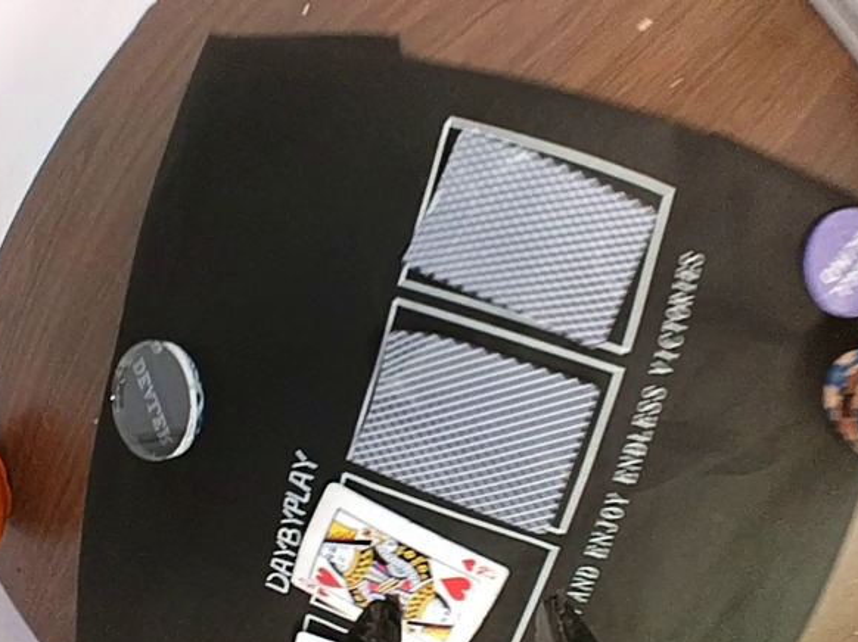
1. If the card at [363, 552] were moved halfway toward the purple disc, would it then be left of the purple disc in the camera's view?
yes
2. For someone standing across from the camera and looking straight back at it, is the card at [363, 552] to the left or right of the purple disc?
right
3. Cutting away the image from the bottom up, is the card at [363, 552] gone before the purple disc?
yes
